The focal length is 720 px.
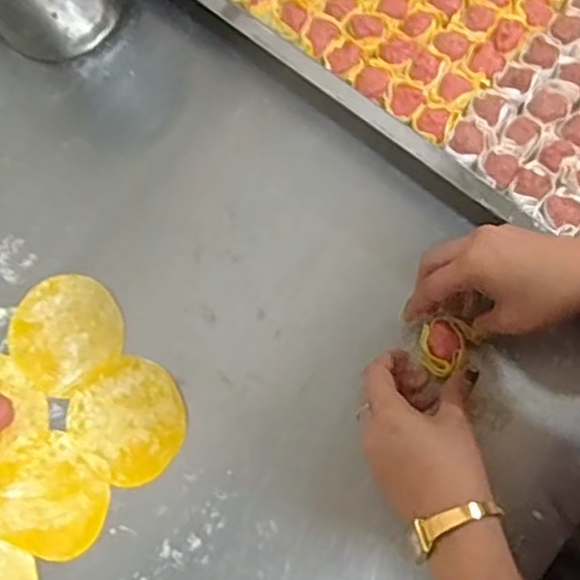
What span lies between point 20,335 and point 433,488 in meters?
0.330

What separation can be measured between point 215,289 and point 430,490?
0.226 metres

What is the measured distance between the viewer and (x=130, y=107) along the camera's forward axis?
0.604 metres

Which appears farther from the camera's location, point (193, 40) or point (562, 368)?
point (193, 40)

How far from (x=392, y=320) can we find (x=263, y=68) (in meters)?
0.240

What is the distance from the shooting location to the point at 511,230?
1.433ft

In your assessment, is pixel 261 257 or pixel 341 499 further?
pixel 261 257

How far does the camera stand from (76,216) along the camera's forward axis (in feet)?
1.903

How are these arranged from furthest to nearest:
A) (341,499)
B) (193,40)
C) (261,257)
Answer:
1. (193,40)
2. (261,257)
3. (341,499)

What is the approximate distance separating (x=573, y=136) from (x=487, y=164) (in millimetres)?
67

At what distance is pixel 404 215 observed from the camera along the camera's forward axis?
1.781 ft

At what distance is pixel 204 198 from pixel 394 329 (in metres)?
0.179

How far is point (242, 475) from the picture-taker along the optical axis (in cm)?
50.9

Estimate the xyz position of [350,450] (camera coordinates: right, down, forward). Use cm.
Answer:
(4.4, 11.4, 50.7)

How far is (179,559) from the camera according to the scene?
50.0 cm

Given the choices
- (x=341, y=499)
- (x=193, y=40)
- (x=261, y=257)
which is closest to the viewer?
(x=341, y=499)

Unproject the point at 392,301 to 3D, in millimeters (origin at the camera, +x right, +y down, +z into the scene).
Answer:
(76, 9, 525)

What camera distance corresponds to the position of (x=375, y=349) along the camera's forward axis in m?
0.519

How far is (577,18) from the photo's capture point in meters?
0.525

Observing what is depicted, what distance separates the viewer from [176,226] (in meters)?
0.564

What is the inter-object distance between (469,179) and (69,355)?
0.317m

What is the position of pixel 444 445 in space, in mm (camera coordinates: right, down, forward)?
(93, 94, 424)

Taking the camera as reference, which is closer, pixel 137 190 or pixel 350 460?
pixel 350 460
